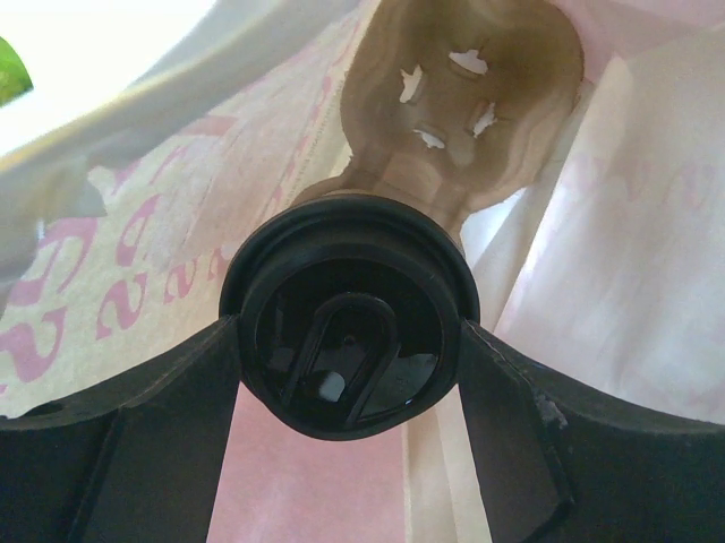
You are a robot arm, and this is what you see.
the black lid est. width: 7.5 centimeters.
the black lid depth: 13.5 centimeters.
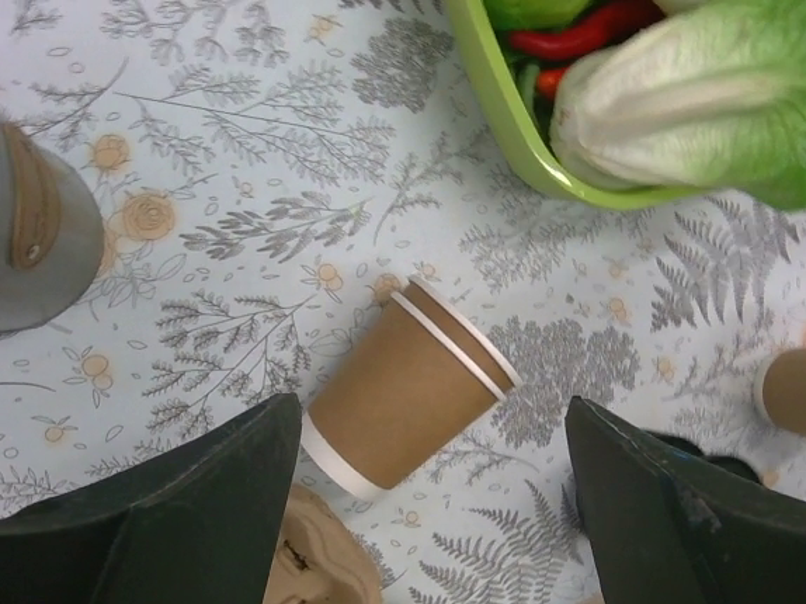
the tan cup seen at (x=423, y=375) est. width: 7.1 centimeters.
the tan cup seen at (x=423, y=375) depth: 27.5 centimeters.
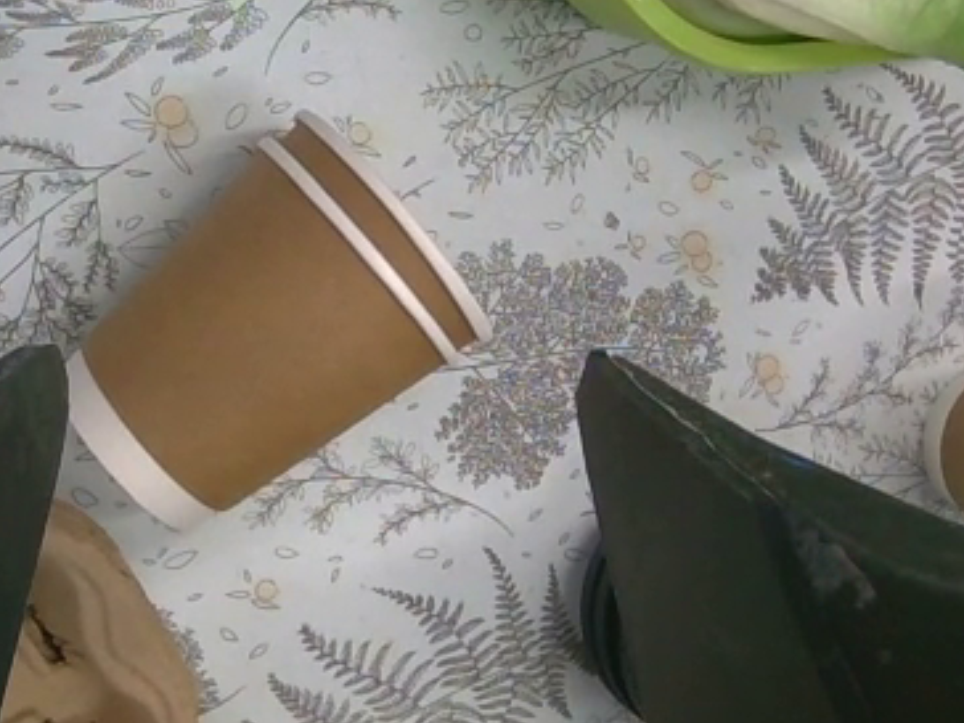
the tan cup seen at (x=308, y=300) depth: 27.5 centimeters.
